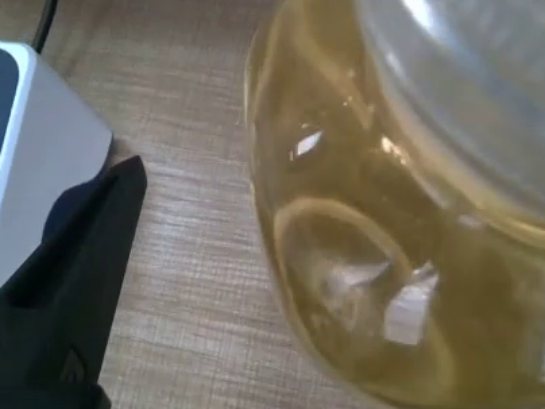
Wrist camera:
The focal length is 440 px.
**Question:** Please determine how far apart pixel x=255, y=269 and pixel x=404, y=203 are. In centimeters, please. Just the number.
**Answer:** 7.2

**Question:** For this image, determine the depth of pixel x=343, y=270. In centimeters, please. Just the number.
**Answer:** 18.5

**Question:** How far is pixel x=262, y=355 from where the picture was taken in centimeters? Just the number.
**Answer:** 18.3

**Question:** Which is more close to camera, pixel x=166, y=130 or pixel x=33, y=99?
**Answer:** pixel x=33, y=99

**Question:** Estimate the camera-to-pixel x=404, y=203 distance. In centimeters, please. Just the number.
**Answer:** 19.6

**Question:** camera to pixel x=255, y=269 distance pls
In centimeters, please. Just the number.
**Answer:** 19.4

